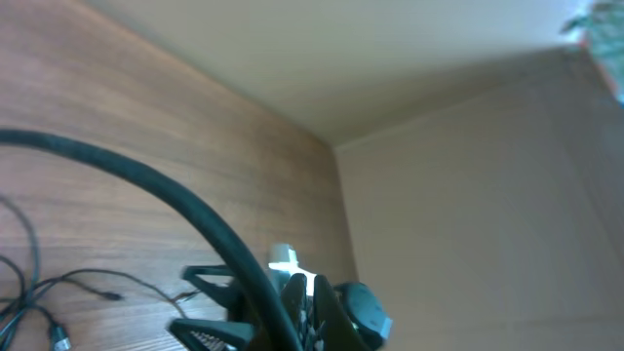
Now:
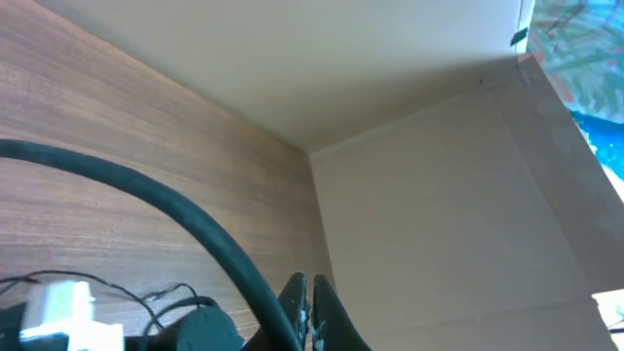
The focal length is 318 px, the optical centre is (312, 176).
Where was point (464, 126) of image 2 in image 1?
[502, 121]
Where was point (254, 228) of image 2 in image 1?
[282, 225]
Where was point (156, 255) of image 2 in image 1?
[187, 256]
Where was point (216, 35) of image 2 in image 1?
[247, 27]
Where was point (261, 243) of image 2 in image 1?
[288, 240]
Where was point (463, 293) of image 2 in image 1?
[495, 298]
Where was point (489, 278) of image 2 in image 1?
[525, 283]
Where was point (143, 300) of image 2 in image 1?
[175, 301]
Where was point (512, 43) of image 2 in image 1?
[562, 31]
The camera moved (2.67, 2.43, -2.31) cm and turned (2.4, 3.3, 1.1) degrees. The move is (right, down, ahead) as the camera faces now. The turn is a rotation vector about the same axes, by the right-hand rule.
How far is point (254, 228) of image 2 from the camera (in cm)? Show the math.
In image 1: (282, 225)
Lens distortion: small
With the camera's turn undone = (282, 225) rotated by (-2.4, -3.3, -1.1) degrees = (264, 240)
Shift in y = 240 - 228 = 12 px
Pixels from centre = 240 - 176 = 64 px
Depth = (focal length · move down - pixels from centre · move ahead) / shift = (318 · 2.43 - 64 · (-2.31)) / 12 = (772.74 - (-147.84)) / 12 = 920.58 / 12 = 76.7 cm
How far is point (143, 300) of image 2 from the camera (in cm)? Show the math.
In image 1: (175, 301)
Lens distortion: small
With the camera's turn undone = (175, 301) rotated by (-2.4, -3.3, -1.1) degrees = (153, 323)
Shift in y = 323 - 300 = 23 px
Pixels from centre = 323 - 176 = 147 px
Depth = (focal length · move down - pixels from centre · move ahead) / shift = (318 · 2.43 - 147 · (-2.31)) / 23 = (772.74 - (-339.57)) / 23 = 1112.31 / 23 = 48.4 cm
